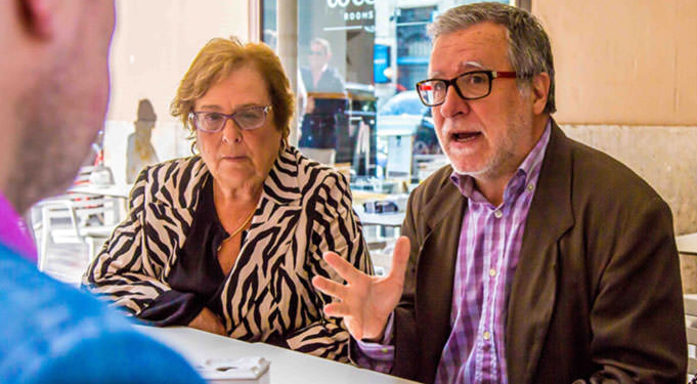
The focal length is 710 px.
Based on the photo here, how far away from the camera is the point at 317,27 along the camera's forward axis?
629cm

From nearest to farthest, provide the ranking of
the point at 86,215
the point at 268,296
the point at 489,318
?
the point at 489,318 < the point at 268,296 < the point at 86,215

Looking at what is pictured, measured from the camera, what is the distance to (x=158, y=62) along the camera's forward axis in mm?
5772

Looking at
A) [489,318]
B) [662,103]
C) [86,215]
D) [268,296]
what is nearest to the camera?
[489,318]

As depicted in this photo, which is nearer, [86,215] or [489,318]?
[489,318]

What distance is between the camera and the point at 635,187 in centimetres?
164

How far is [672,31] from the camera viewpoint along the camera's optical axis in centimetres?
382

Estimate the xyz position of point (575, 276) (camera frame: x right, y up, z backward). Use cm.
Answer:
(53, -20, -164)

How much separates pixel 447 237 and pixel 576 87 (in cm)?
254

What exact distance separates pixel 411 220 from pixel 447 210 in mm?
145

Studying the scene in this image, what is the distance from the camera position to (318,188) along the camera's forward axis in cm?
228

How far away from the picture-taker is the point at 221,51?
2.32 m

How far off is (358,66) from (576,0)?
2.21 metres

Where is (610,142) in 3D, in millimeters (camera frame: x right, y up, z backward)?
(1498, 281, -4054)

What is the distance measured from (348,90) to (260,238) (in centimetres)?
395

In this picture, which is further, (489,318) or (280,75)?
(280,75)

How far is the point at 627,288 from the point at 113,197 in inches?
182

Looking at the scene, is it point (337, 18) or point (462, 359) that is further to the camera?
point (337, 18)

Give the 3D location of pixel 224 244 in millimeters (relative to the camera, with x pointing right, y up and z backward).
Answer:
(-396, -167, -2277)

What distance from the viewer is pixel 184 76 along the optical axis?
7.83ft

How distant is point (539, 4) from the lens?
168 inches

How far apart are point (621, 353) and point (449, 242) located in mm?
550

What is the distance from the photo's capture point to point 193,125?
233 centimetres
